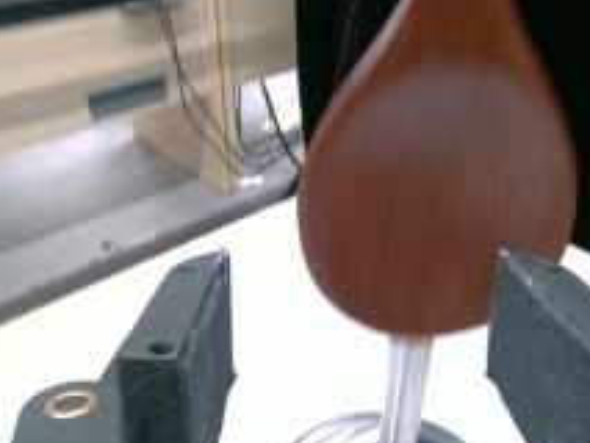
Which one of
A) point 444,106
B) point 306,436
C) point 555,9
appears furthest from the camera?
point 555,9

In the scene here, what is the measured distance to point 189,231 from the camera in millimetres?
1706

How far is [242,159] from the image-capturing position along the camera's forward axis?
1.896 metres

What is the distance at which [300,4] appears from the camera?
1.475 m

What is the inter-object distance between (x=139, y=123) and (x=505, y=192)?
6.890 ft

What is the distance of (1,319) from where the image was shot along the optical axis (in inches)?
55.27

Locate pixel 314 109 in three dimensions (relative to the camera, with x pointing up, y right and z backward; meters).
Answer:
(0.304, 0.054, -1.671)

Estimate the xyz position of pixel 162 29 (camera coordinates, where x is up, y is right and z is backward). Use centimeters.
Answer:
(47.9, -33.2, -153.9)

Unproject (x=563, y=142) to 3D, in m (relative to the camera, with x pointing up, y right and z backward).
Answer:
(0.022, 0.076, -0.172)

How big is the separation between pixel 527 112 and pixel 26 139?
4.739 feet

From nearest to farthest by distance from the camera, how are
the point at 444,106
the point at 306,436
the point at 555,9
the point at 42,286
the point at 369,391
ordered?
the point at 444,106
the point at 306,436
the point at 369,391
the point at 555,9
the point at 42,286

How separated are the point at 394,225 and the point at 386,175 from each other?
0.016 metres

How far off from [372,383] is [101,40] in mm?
1277

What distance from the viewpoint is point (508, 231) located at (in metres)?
0.182

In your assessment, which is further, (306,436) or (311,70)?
(311,70)

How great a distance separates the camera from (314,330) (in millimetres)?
461

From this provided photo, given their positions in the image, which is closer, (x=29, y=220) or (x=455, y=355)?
(x=455, y=355)

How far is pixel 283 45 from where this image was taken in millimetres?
1789

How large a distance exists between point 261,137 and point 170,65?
0.579 metres

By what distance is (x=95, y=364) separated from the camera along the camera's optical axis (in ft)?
1.416

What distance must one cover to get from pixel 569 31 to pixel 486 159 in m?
1.122

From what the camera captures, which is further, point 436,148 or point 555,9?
point 555,9

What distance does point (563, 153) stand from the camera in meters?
0.173
